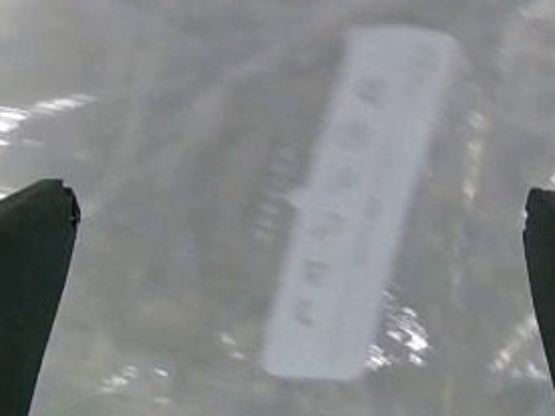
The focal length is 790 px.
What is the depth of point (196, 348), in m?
0.330
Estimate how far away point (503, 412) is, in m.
0.373
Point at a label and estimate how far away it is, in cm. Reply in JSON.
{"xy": [352, 205], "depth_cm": 30.9}
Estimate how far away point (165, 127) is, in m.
0.314
